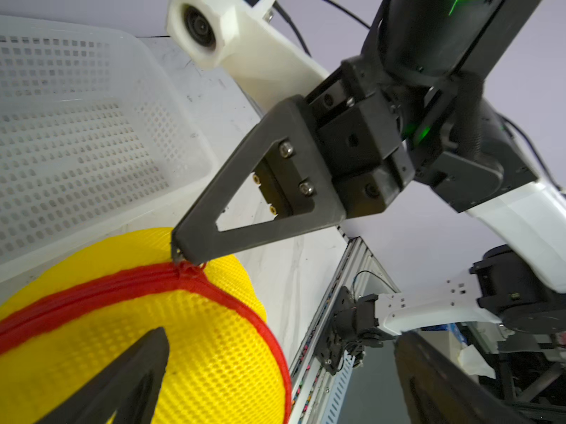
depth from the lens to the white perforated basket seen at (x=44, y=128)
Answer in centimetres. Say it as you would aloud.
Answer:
thirty-six centimetres
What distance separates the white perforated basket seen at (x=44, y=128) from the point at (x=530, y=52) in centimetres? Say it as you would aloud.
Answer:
eighty-one centimetres
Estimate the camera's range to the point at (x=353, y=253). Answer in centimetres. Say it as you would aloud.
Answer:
seventy-five centimetres
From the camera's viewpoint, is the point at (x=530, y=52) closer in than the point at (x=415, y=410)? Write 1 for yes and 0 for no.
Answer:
0
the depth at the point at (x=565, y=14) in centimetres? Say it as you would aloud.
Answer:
thirty-eight centimetres
